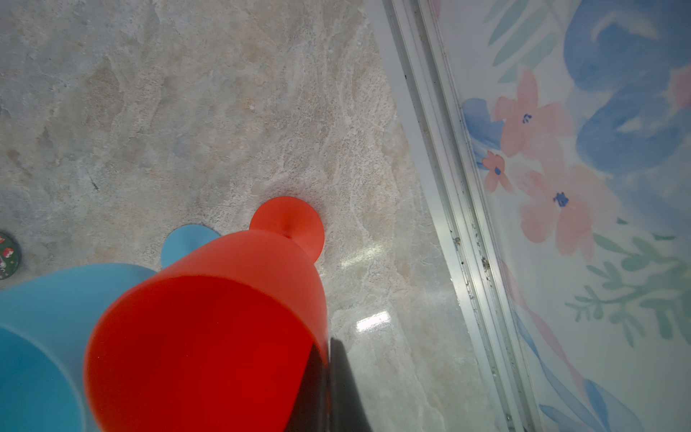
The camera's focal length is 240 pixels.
I'd like the distance from the camera to the spot at x=582, y=84. (in centimeters) Number only.
14.4
Does the spot at x=461, y=120 sit beyond the 10 centimetres mark from the camera? Yes or no?
yes
In this picture, how far from the camera is the spot at x=481, y=102? (in centimeters) Number only.
23.2
Depth of the spot at x=327, y=400 from the viewer? (in centimeters) Number only.
7.0
What distance is the spot at x=170, y=153 from the camera at? (in centimeters) Number only.
24.3
What depth does the camera see the spot at x=192, y=95 at? (in centimeters) Number only.
23.5
Tell me the distance between the camera and the spot at x=43, y=76. (in centimeters) Number only.
23.0
